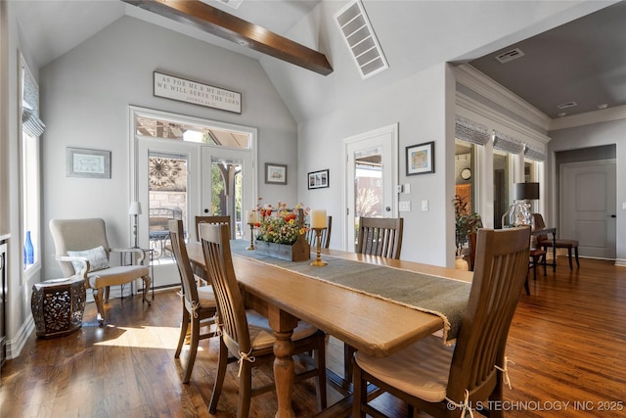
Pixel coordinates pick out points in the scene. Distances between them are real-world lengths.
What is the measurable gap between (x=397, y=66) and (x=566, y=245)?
4.06 m

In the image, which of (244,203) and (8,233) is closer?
(8,233)

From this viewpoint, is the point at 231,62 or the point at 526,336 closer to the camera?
the point at 526,336

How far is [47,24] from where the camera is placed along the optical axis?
277 cm

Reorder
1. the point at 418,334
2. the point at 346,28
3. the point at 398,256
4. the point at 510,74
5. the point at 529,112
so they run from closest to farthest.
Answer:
the point at 418,334, the point at 398,256, the point at 346,28, the point at 510,74, the point at 529,112

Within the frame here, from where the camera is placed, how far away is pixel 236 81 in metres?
4.60

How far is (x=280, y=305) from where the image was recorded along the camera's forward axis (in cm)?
108

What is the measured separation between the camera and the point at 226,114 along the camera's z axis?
4.51m

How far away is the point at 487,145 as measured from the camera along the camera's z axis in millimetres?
4441

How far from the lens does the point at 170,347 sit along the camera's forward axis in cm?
232

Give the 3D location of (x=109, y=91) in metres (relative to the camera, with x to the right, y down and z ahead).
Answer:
(-2.47, -1.42, 3.63)

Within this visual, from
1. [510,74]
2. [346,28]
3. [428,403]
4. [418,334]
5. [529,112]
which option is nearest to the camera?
[418,334]

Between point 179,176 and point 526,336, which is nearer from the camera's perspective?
point 526,336

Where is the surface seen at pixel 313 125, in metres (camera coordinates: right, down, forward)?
(0.01, -1.38, 4.99)

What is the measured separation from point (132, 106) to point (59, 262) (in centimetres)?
200

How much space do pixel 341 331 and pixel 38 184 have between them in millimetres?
3823

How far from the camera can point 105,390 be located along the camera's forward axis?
5.80 feet

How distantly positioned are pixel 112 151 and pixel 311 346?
3.52 metres

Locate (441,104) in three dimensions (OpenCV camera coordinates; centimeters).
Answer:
(136, -110, 316)

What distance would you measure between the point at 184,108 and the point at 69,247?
2.19 metres

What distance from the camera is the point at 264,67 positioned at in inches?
191

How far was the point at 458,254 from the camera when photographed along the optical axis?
3785mm

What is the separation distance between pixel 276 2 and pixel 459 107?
2.64 meters
